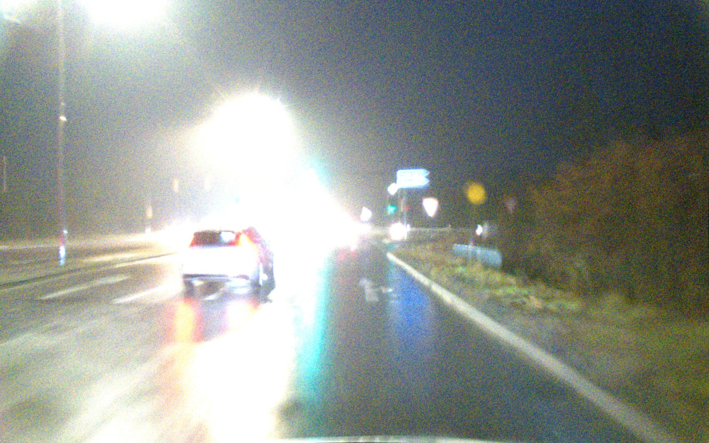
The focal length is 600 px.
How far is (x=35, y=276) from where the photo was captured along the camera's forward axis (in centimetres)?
1537

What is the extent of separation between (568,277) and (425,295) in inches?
1355

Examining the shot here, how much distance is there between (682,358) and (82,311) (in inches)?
361

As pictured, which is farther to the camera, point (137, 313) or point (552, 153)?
point (552, 153)

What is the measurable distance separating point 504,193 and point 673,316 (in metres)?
28.8

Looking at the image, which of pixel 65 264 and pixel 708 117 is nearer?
pixel 708 117

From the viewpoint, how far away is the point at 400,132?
4852 centimetres

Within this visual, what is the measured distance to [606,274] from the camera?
14.9 meters

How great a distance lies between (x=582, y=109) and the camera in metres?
31.9

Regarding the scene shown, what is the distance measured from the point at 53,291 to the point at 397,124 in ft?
123

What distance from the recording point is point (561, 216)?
1537cm

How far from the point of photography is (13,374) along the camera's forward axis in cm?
611

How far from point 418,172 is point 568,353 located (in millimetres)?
42601

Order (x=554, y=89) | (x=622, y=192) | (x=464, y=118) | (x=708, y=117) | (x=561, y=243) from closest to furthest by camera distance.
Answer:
(x=708, y=117) < (x=622, y=192) < (x=561, y=243) < (x=554, y=89) < (x=464, y=118)

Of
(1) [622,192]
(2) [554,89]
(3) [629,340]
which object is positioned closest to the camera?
(3) [629,340]

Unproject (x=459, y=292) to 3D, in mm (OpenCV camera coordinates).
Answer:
(2018, 1443, 12143)

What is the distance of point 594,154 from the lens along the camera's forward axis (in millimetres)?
14579

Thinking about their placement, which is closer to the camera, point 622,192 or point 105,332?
point 105,332

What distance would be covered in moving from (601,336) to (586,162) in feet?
25.5

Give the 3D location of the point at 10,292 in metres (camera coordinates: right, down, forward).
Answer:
(-7.53, 1.53, 12.83)

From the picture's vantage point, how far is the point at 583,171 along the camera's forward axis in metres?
13.8

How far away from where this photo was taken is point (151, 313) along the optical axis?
10.0 meters

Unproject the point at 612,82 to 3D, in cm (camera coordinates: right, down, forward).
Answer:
(1373, -703, 3252)
